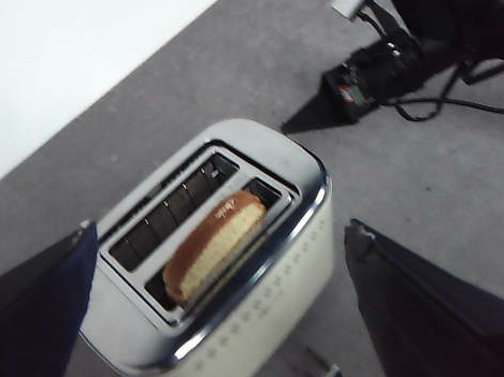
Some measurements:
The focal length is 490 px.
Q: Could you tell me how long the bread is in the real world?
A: 10.7cm
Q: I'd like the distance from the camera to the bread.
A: 37.7cm
